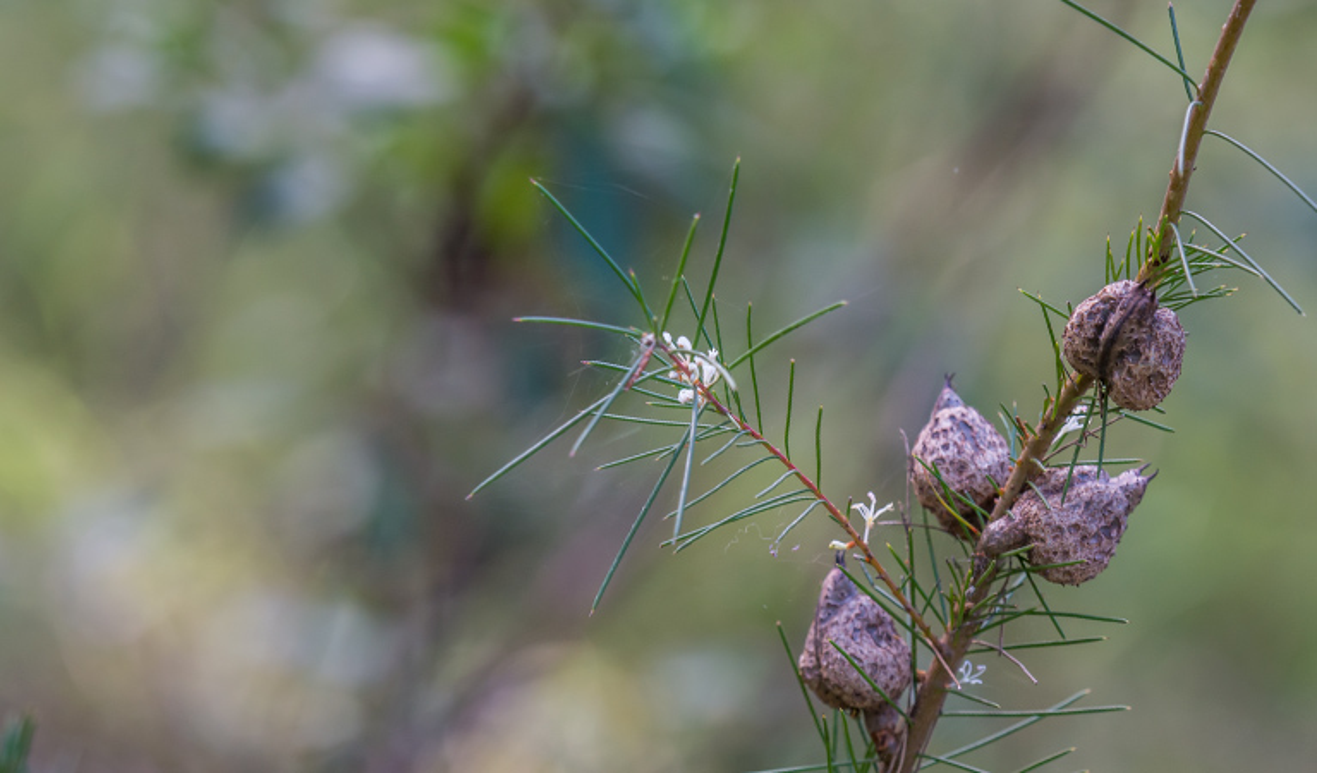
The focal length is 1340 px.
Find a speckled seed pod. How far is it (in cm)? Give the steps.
Location: (1070, 521)
Edges: (989, 553), (1151, 478)
Span in pixels = sqrt((1151 - 989)^2 + (553 - 478)^2) = 179 px
True span: about 2.8 cm
Distance = focal length * true span / span in pixels = 1340 * 2.8 / 179 = 21.0 cm
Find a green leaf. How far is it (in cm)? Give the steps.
Location: (720, 251)
Edges: (697, 347), (739, 158)
Span in pixels = sqrt((739 - 697)^2 + (347 - 158)^2) = 194 px
True span: about 2.6 cm
Distance = focal length * true span / span in pixels = 1340 * 2.6 / 194 = 18.0 cm
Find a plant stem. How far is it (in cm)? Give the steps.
Location: (818, 497)
Edges: (660, 342), (945, 665)
Span in pixels = sqrt((945 - 660)^2 + (665 - 342)^2) = 431 px
True span: about 6.9 cm
Distance = focal length * true span / span in pixels = 1340 * 6.9 / 431 = 21.5 cm
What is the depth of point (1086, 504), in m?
0.21
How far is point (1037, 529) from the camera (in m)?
0.21
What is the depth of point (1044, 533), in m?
0.21
